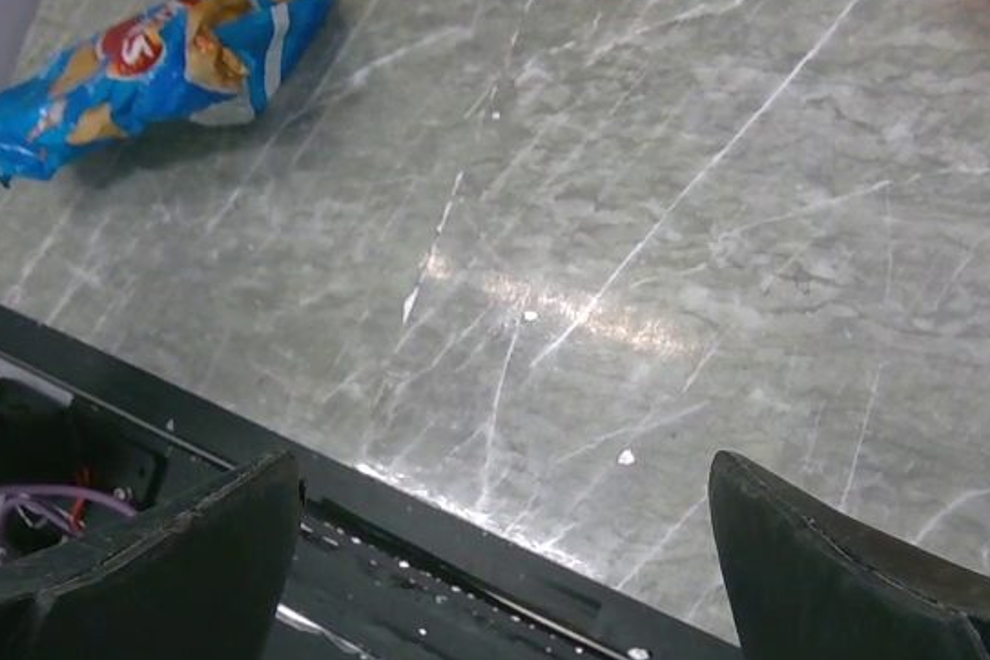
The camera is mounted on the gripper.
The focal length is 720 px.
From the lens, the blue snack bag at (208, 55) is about 43.4 centimeters away.
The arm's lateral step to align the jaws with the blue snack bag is 19.3 centimeters left.
